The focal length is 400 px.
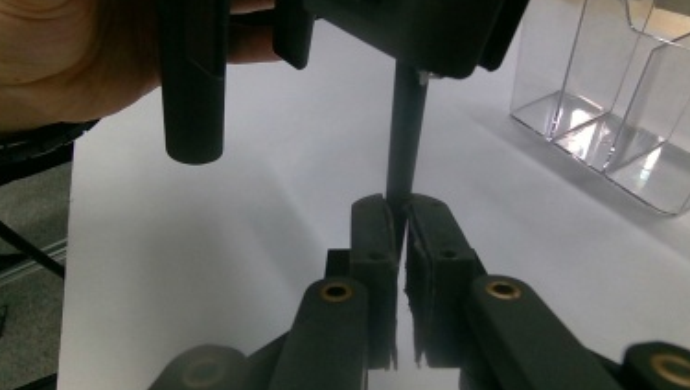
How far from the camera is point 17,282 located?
4.153 ft

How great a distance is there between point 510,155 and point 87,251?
0.908 ft

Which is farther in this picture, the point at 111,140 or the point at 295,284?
the point at 111,140

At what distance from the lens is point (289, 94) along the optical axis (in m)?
0.36

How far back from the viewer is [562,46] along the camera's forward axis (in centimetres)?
22.1

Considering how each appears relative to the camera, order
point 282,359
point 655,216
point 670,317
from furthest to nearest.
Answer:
point 655,216
point 670,317
point 282,359

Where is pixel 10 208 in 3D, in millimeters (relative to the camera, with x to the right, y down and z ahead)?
(-1263, 53, 1555)

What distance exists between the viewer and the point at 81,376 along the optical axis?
0.638ft

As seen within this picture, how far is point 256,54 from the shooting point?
6.59 inches

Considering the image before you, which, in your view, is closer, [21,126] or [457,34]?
[457,34]

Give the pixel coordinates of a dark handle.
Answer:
(403, 140)

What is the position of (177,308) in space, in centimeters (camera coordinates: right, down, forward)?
(-8.9, 6.0, 21.4)

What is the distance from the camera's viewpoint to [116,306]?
0.726 feet

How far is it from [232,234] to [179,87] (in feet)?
0.35

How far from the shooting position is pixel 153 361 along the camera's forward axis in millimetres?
194

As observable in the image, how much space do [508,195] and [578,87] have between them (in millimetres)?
72

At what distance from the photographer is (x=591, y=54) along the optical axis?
20.6 cm

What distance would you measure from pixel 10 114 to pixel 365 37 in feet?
0.57
